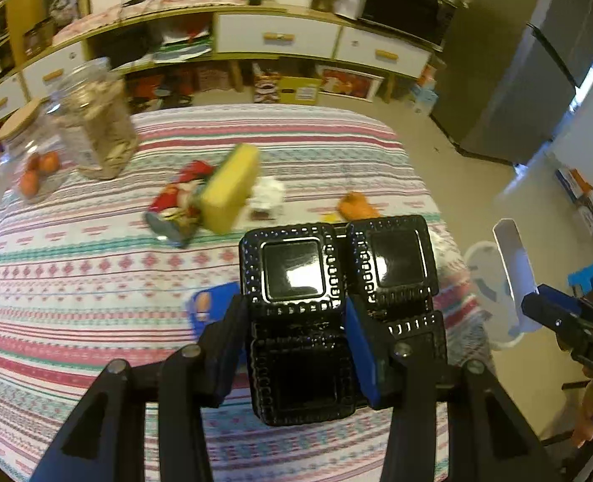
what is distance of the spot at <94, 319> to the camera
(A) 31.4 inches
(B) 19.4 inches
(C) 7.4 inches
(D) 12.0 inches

C

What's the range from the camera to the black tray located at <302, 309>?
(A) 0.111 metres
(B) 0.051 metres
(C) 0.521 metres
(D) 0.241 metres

A

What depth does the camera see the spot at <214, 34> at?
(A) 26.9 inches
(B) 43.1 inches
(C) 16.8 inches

A

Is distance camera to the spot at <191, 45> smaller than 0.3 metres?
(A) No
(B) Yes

A

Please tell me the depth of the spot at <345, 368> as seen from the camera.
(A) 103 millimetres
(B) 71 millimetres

A

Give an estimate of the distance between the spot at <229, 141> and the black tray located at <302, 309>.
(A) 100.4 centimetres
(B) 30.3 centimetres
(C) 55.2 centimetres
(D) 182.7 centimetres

B

